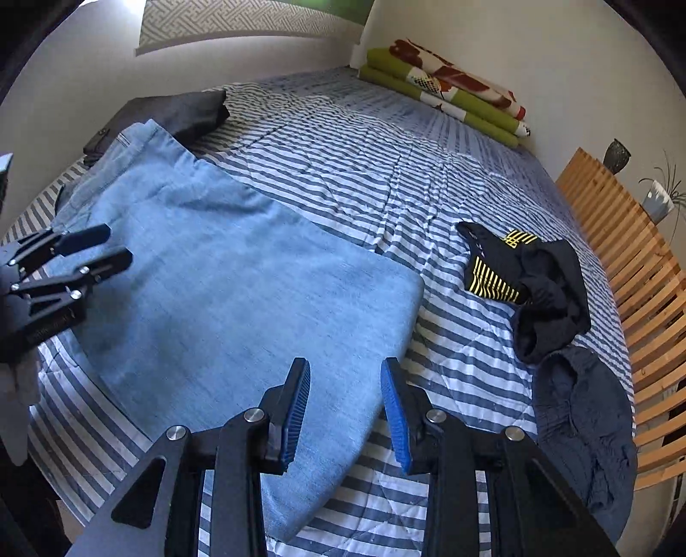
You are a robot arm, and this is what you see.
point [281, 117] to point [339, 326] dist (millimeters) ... 520
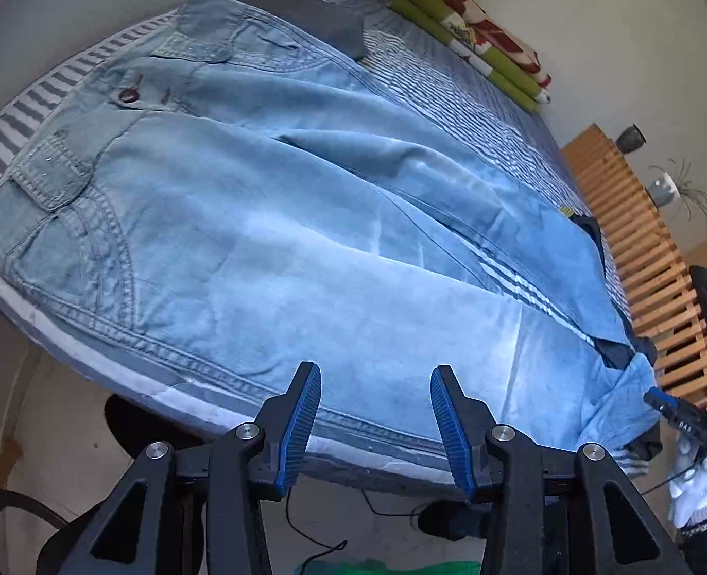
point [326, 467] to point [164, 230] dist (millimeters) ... 186
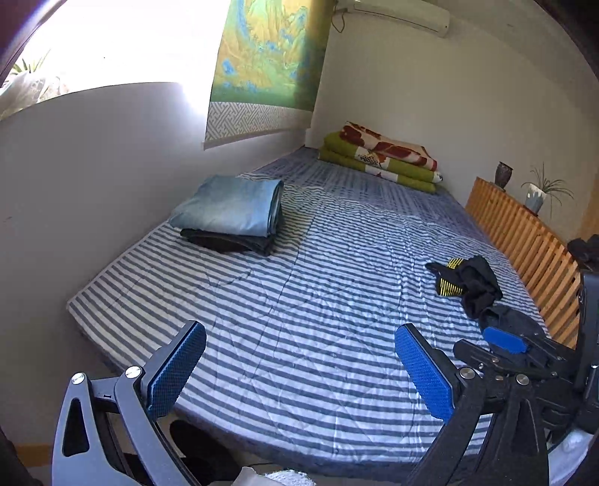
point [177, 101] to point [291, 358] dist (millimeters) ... 684
